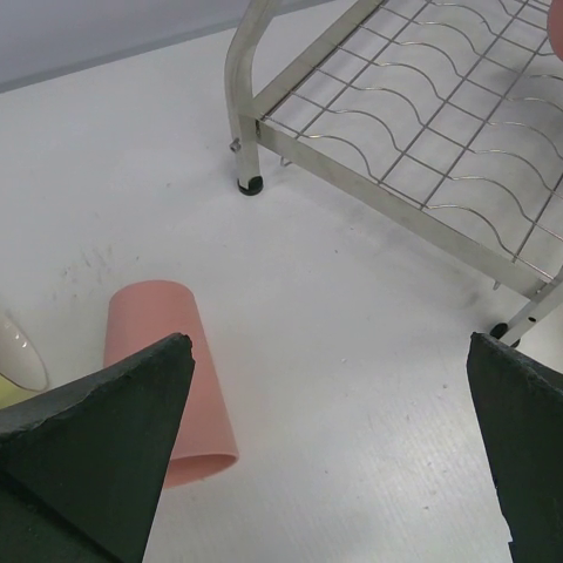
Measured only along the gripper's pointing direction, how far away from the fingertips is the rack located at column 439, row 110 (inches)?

Estimated 14.1 inches.

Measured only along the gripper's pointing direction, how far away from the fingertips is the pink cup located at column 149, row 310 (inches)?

Estimated 4.0 inches.

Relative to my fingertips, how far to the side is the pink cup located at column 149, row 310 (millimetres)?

123 millimetres left, approximately.

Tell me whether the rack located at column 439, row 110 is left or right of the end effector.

Hmm, right.

